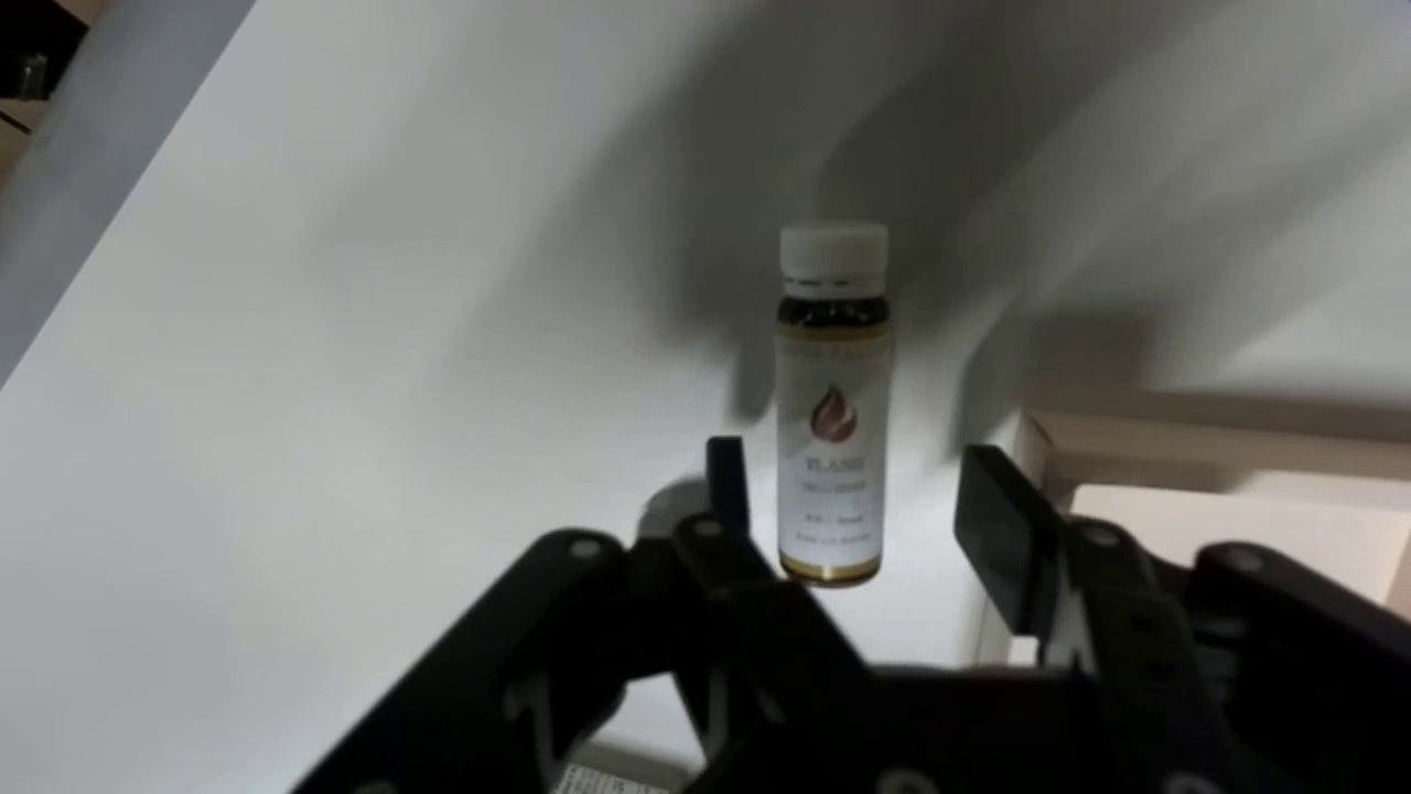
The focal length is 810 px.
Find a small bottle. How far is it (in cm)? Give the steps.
Pixel: (835, 312)
Edge pixels: (835, 222), (835, 585)
Apparent size = 585 - 222 = 363 px
Real size ≈ 7.5 cm
Distance from the camera = focal length · real size / apparent size = 810 · 7.5 / 363 = 16.7 cm
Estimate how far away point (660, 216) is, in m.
0.182
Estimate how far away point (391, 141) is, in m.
0.186
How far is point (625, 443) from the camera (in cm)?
19.9
